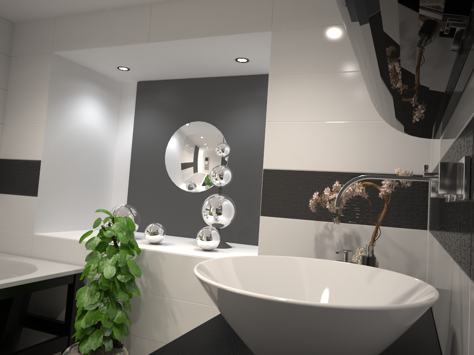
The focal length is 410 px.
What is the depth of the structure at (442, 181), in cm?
93.4
